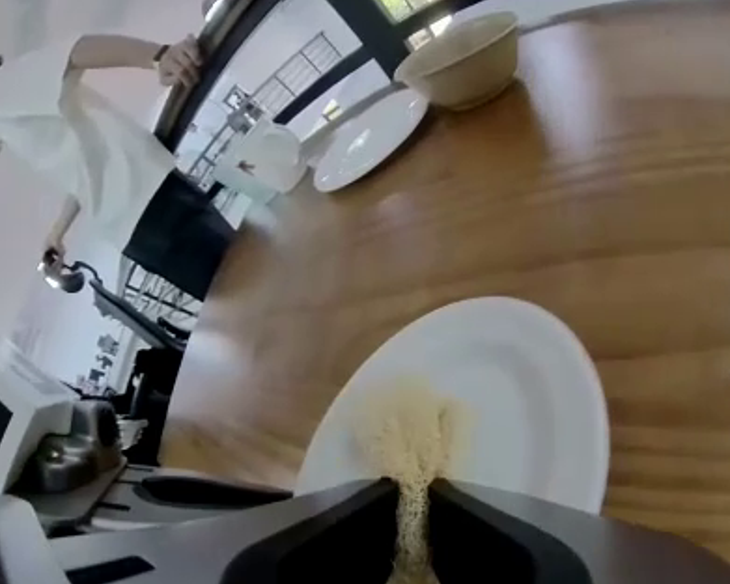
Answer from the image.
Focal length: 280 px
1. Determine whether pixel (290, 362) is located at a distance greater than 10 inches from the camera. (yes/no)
no
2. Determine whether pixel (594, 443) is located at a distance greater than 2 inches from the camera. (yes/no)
yes
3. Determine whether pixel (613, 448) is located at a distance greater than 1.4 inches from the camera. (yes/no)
yes
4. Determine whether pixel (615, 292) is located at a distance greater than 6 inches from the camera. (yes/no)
no
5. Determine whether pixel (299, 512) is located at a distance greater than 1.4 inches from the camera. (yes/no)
yes
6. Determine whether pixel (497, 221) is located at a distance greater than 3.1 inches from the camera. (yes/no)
yes
